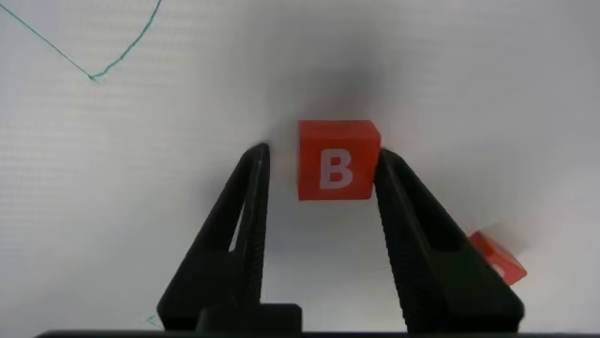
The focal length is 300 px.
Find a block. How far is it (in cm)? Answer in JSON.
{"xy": [340, 144], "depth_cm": 11.0}
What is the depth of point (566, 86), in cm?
12.0
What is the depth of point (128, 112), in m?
0.117
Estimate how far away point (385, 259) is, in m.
0.167
